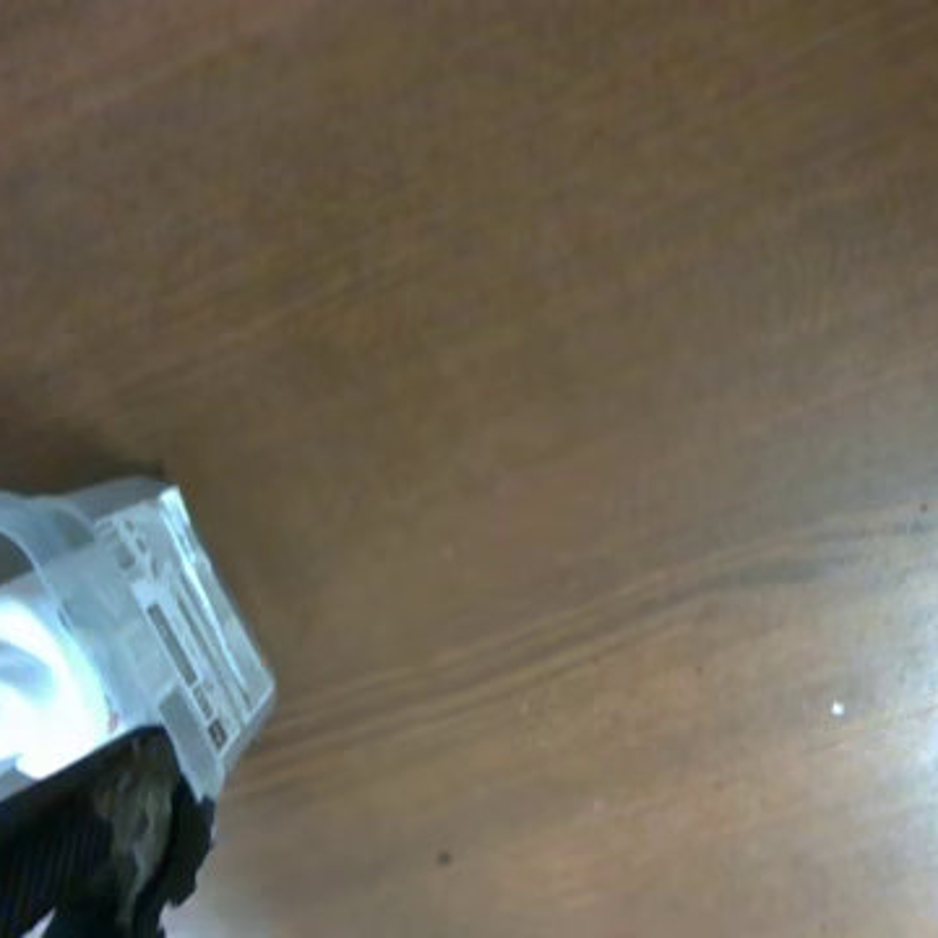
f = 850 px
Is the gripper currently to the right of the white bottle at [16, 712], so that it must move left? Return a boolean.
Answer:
True
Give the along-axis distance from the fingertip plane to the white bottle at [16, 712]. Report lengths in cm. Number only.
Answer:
11.8
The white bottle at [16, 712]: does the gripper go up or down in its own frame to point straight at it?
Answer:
down
